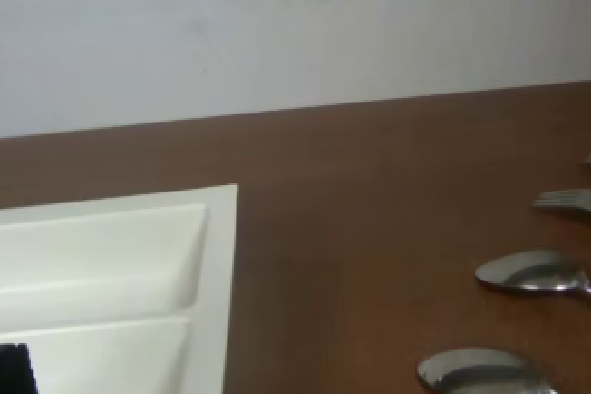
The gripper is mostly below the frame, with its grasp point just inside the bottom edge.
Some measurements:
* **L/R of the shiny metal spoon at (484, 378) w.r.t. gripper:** right
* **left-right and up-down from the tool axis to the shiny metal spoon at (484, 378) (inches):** right by 3.6, down by 6.3
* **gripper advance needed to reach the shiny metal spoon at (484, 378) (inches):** 6.3
